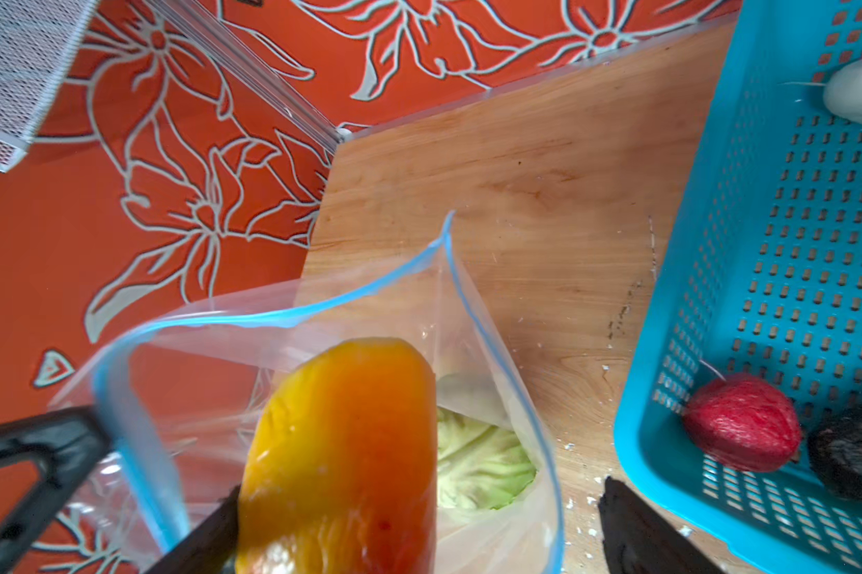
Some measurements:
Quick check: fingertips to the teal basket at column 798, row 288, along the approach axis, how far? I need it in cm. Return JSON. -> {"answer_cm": 17.1}
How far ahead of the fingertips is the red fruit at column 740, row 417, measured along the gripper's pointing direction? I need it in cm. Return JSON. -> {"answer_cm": 9.9}
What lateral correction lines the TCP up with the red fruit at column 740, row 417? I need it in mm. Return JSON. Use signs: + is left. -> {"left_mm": -194}
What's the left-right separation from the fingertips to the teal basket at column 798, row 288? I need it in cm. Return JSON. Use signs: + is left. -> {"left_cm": -27.6}
